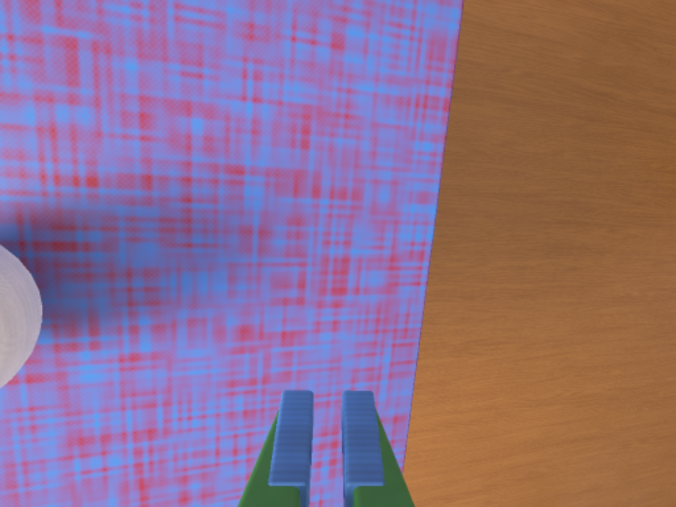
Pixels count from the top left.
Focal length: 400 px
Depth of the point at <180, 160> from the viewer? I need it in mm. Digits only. 169
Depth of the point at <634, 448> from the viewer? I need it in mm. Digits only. 1395
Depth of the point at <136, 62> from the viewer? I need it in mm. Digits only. 157
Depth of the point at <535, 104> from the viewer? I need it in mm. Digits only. 962
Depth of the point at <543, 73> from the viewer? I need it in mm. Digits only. 949
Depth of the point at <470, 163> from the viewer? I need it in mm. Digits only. 945
